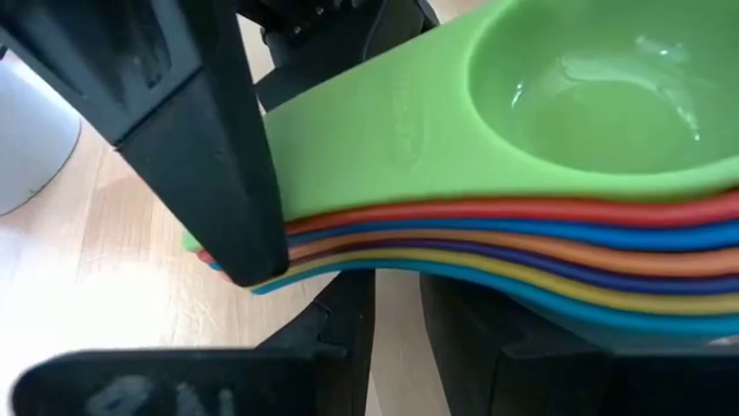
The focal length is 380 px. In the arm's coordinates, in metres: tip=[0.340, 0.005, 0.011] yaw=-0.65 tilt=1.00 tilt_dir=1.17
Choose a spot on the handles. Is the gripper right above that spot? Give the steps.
Handles: at (345, 220)
Going straight down, the gripper lands at: (403, 272)
Offset right in the picture ≈ 0.002 m
Offset up in the picture ≈ -0.010 m (as if seen from straight overhead; perspective puts the point's pixel above the landing spot)
Picture right, in the arm's axes = (cos(yaw), sin(yaw)) = (cos(-0.65), sin(-0.65)) = (0.796, -0.605)
Picture up, in the arm's axes = (-sin(yaw), cos(yaw)) = (0.605, 0.796)
Move = offset right × picture right + offset up × picture up = 0.002 × (0.796, -0.605) + (-0.010) × (0.605, 0.796) = (-0.004, -0.009) m
Goal = tip + move = (0.340, 0.005) + (-0.004, -0.009) = (0.336, -0.004) m
Distance to move = √((-0.004)² + (-0.009)²) = 0.010 m
Lined up (within 0.02 m)? 0.010 < 0.02, so yes
